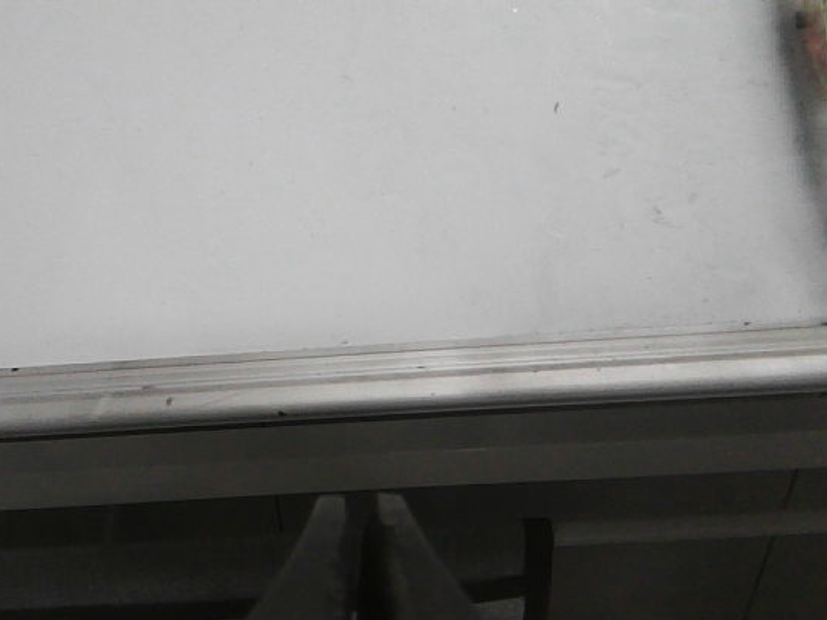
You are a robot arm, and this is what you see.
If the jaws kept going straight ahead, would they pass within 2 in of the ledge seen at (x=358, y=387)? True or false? True
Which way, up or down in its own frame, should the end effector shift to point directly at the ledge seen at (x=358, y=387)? Down
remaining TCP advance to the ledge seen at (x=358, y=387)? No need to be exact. 11 cm
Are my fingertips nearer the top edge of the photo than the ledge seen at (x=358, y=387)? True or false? False
